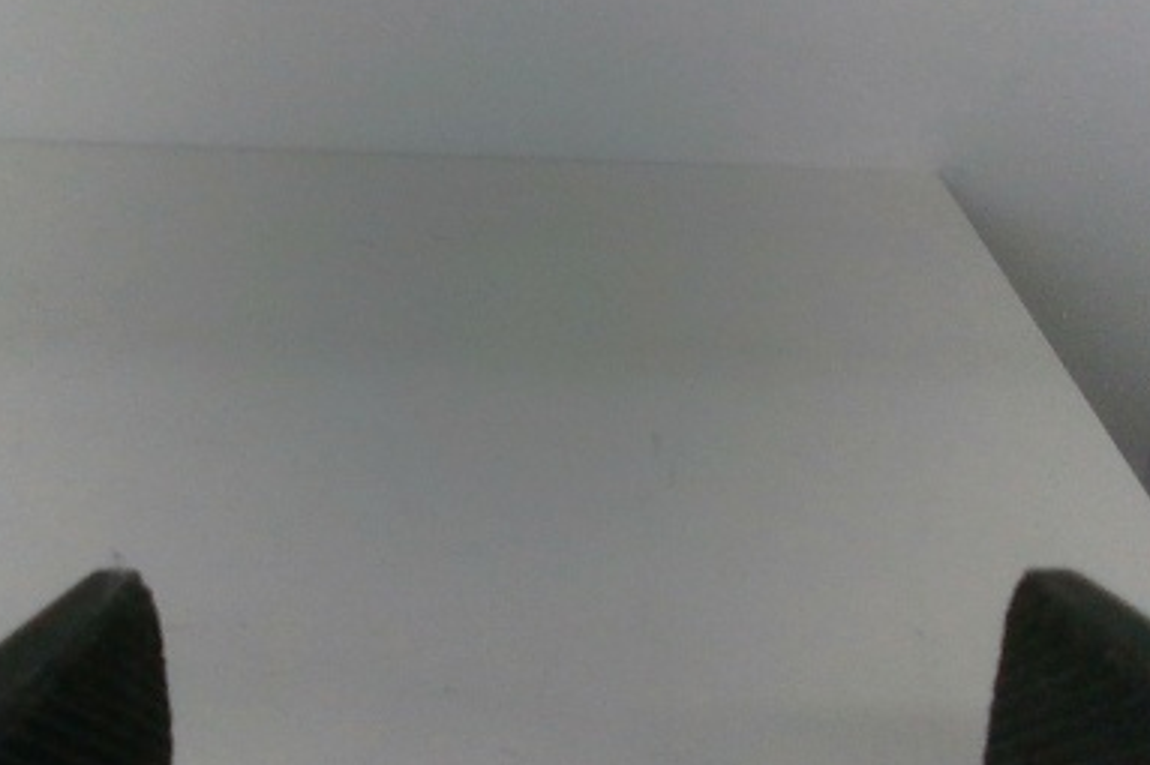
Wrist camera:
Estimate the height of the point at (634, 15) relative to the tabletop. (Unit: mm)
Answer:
74 mm
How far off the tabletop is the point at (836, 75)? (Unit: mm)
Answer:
49 mm
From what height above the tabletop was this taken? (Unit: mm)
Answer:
245 mm
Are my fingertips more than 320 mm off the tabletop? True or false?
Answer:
false
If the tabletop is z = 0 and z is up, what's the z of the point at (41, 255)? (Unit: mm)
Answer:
0 mm
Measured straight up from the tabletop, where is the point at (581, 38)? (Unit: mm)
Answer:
62 mm
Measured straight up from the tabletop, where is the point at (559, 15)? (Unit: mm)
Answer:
72 mm
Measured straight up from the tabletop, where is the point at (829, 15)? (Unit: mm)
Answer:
77 mm
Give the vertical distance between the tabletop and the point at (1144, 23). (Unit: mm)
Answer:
78 mm
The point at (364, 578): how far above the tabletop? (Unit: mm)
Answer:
0 mm
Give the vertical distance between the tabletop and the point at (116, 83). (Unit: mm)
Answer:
33 mm
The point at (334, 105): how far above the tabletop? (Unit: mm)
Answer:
26 mm
